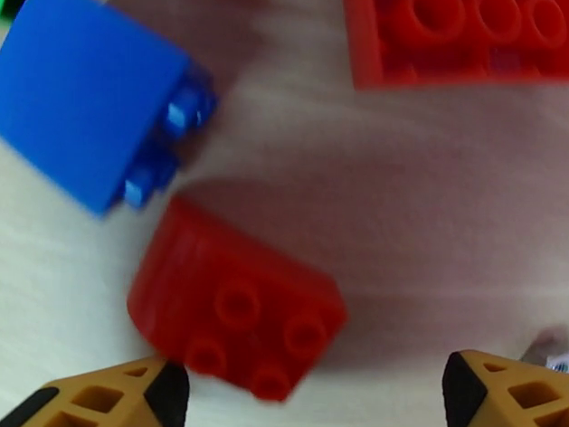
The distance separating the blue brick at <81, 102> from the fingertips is 0.08 m.
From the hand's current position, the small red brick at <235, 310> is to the left.
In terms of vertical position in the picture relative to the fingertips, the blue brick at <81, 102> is further up.
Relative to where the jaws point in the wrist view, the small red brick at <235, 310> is 0.03 m up.
